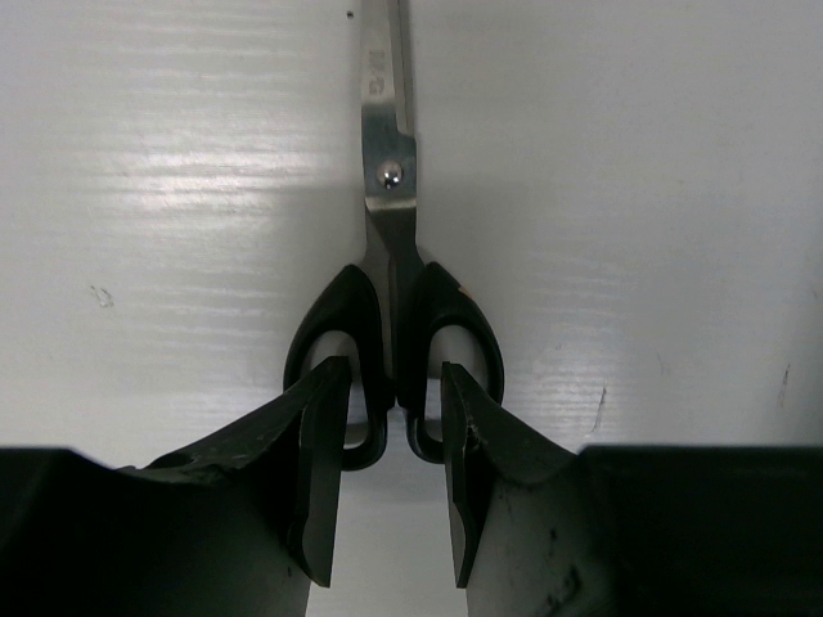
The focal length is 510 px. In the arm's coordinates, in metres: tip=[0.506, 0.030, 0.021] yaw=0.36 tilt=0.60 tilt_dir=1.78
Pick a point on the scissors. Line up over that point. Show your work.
Scissors: at (427, 301)
Going straight down, the gripper lands at: (391, 369)
Error right in the image ~ 0.010 m
Error up in the image ~ 0.022 m
Image right, in the arm's axes = (cos(yaw), sin(yaw)) = (cos(0.36), sin(0.36)) = (0.936, 0.352)
Image up, in the arm's axes = (-sin(yaw), cos(yaw)) = (-0.352, 0.936)
Move = error right * image right + error up * image up = 0.010 * (0.936, 0.352) + 0.022 * (-0.352, 0.936) = (0.002, 0.024) m
Target = tip + move = (0.506, 0.030) + (0.002, 0.024) = (0.508, 0.054) m
Length of the move = sqrt(0.002**2 + 0.024**2) = 0.024 m
Lined up already (within 0.02 m)? 0.024 >= 0.02, so no
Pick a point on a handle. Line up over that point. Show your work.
Handle: at (347, 307)
Going straight down, the gripper lands at: (391, 369)
Error right in the image ~ -0.012 m
Error up in the image ~ 0.020 m
Image right, in the arm's axes = (cos(yaw), sin(yaw)) = (cos(0.36), sin(0.36)) = (0.936, 0.352)
Image up, in the arm's axes = (-sin(yaw), cos(yaw)) = (-0.352, 0.936)
Move = error right * image right + error up * image up = -0.012 * (0.936, 0.352) + 0.020 * (-0.352, 0.936) = (-0.018, 0.014) m
Target = tip + move = (0.506, 0.030) + (-0.018, 0.014) = (0.488, 0.044) m
Length of the move = sqrt((-0.018)**2 + 0.014**2) = 0.023 m
Lined up already (within 0.02 m)? 0.023 >= 0.02, so no
